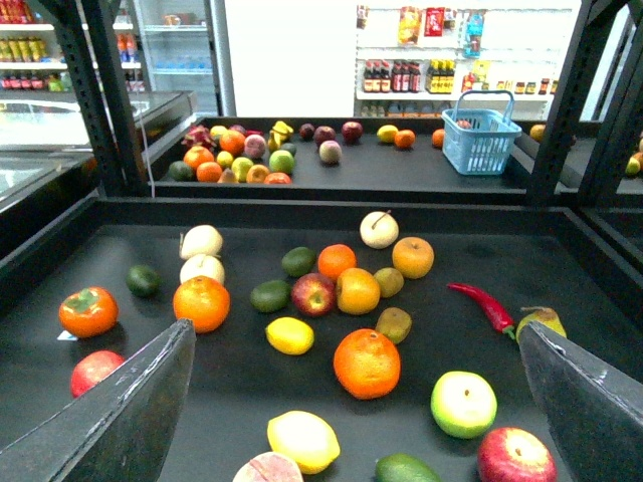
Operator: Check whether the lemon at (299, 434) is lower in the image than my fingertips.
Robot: Yes.
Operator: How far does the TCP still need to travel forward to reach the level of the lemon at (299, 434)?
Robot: 23.3cm.
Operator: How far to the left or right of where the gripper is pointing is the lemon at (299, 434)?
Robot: Left: 3.5cm.
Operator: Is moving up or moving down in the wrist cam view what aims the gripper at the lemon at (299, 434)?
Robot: Down.
